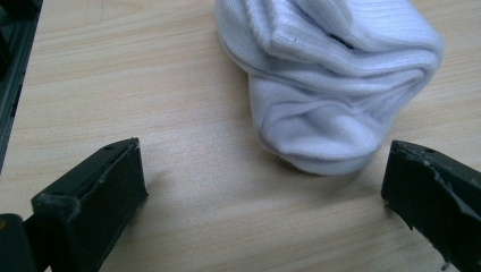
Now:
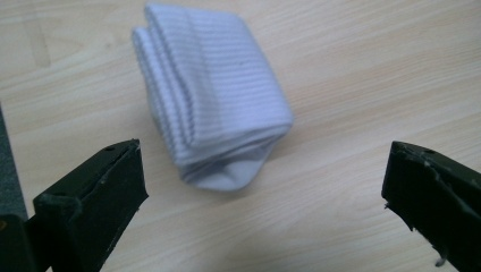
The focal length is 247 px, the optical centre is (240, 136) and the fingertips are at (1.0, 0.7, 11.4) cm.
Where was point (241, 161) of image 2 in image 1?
[358, 117]
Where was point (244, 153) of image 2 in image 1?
[367, 97]
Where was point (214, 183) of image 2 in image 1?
[313, 147]
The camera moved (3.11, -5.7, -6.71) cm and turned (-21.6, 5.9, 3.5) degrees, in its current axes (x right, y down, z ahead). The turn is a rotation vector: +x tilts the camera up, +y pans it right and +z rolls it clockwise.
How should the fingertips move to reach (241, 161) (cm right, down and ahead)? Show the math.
Match in image 1: (358, 117)
Lens distortion: small
Without the rotation = (358, 117) rotated by (21.6, -5.9, -3.5) degrees = (335, 12)
Shift in y = 12 - 161 = -149 px
Pixels from centre = 12 - 136 = -124 px
Depth = (focal length * move down - pixels from centre * move ahead) / shift = (247 * (-5.7) - (-124) * (-6.71)) / (-149) = (-1407.9 - 832.04) / (-149) = -2239.94 / (-149) = 15.0 cm
Right of the camera = (x - centre x) * depth / focal length = (241 - 240) * 15.0 / 247 = 0.1 cm
Down from the camera = (y - centre y) * depth / focal length = (161 - 136) * 15.0 / 247 = 1.5 cm
Offset = (right, down, depth) - fingertips = (0.1, 1.5, 15.0) - (1.0, 0.7, 11.4) = (-0.9, 0.8, 3.6) cm
Would closing now pinch that exact spot? no
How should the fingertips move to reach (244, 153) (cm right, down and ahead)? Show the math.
Match in image 1: (367, 97)
Lens distortion: small
Without the rotation = (367, 97) rotated by (21.6, -5.9, -3.5) degrees = (346, -13)
Shift in y = -13 - 153 = -166 px
Pixels from centre = -13 - 136 = -149 px
Depth = (focal length * move down - pixels from centre * move ahead) / shift = (247 * (-5.7) - (-149) * (-6.71)) / (-166) = (-1407.9 - 999.79) / (-166) = -2407.69 / (-166) = 14.5 cm
Right of the camera = (x - centre x) * depth / focal length = (244 - 240) * 14.5 / 247 = 0.2 cm
Down from the camera = (y - centre y) * depth / focal length = (153 - 136) * 14.5 / 247 = 1.0 cm
Offset = (right, down, depth) - fingertips = (0.2, 1.0, 14.5) - (1.0, 0.7, 11.4) = (-0.8, 0.3, 3.1) cm
Would closing now pinch that exact spot? no
